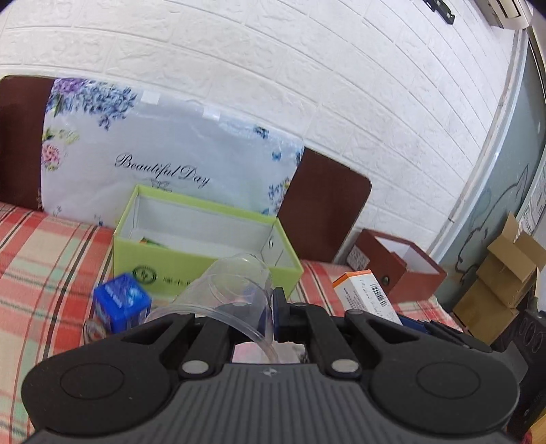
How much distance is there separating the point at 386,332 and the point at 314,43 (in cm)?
48.2

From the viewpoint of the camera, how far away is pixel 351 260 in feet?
2.140

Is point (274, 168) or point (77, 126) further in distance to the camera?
point (274, 168)

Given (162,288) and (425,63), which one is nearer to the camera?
(162,288)

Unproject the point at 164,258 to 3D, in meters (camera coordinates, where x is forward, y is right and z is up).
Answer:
(0.305, -0.134, -0.035)

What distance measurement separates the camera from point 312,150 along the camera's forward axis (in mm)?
471

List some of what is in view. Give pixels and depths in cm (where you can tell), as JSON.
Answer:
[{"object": "plaid cloth", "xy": [41, 269]}, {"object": "green box", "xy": [204, 254]}, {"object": "clear plastic cup", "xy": [232, 290]}, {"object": "blue carton", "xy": [121, 303], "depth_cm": 23.9}]

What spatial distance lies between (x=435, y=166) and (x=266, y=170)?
0.542 meters

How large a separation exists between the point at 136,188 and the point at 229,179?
167 millimetres

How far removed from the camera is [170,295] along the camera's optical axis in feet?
1.125

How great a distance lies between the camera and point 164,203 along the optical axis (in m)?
0.425

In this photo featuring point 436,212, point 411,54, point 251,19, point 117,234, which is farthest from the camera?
point 436,212

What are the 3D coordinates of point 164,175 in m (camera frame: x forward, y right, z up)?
(0.405, -0.180, 0.096)

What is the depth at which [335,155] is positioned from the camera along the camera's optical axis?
1.688ft

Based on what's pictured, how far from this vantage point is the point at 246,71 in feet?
1.220

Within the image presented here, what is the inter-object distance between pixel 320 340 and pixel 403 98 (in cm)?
61.4

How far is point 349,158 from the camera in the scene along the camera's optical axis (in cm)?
52.9

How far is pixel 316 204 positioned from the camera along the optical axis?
536mm
